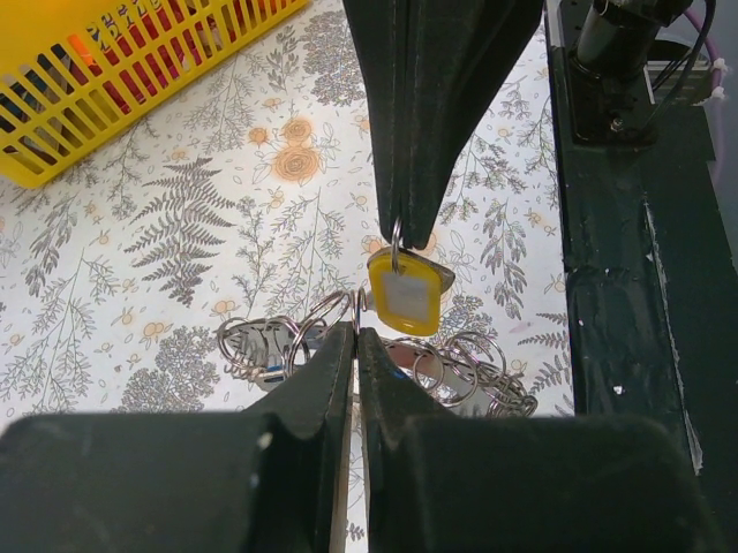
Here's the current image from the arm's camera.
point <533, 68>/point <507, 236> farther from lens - Point <533, 68>.
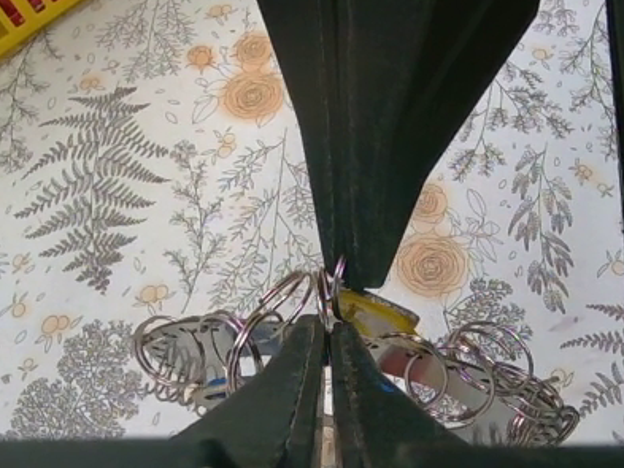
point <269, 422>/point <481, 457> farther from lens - Point <269, 422>.
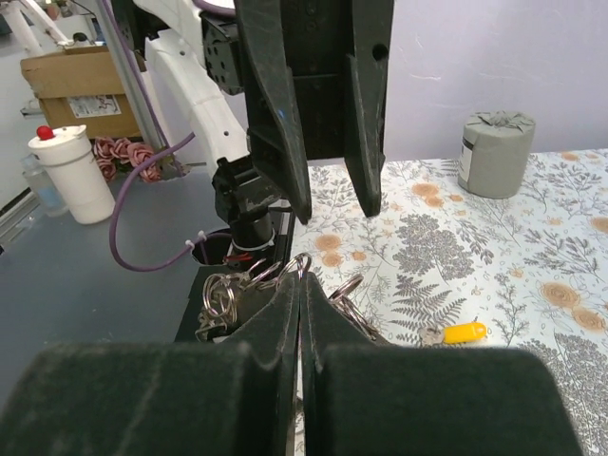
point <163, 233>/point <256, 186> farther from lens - Point <163, 233>.
